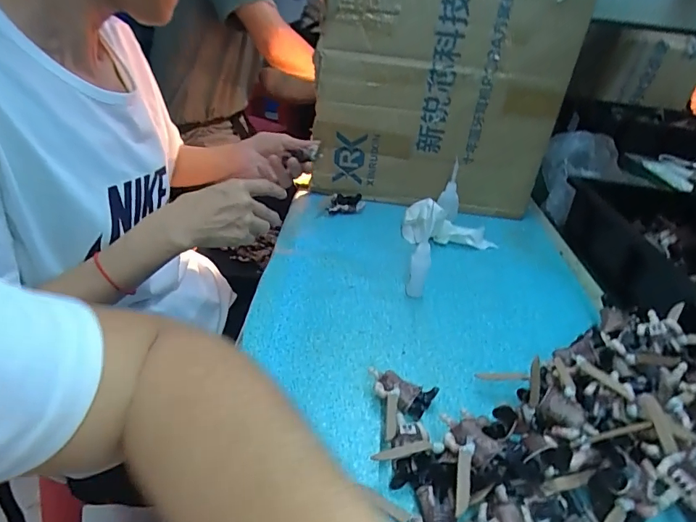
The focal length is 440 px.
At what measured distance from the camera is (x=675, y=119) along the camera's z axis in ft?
4.233

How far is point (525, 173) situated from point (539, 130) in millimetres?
65

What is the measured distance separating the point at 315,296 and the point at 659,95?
1.397 metres

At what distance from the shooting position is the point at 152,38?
96.6 centimetres

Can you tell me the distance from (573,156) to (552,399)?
1.786 ft

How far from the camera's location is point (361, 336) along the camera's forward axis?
1.525 ft

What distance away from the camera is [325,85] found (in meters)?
0.647

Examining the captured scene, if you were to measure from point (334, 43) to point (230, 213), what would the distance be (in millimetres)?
309

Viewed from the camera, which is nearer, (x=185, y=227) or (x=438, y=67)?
(x=185, y=227)

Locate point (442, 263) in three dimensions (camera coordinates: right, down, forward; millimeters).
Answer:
(131, 4, 615)

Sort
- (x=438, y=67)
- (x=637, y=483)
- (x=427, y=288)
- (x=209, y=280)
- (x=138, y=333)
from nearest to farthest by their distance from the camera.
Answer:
1. (x=138, y=333)
2. (x=637, y=483)
3. (x=427, y=288)
4. (x=438, y=67)
5. (x=209, y=280)

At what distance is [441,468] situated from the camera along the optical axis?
313 mm

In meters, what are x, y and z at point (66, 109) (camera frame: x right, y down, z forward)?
(-0.267, -0.144, 0.421)

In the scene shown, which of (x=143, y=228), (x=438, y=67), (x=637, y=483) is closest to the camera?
(x=637, y=483)

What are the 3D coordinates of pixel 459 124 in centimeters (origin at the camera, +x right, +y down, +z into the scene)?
(16.4, -20.2, 65.4)

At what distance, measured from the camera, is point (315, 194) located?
761 mm

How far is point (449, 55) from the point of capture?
60.6cm

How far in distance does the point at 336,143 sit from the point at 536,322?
39.4 cm

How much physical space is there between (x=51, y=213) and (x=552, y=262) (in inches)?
24.29

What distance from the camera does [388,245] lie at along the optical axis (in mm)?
634

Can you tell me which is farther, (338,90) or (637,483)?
(338,90)

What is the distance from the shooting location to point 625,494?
0.296 m

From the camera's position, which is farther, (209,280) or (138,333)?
(209,280)
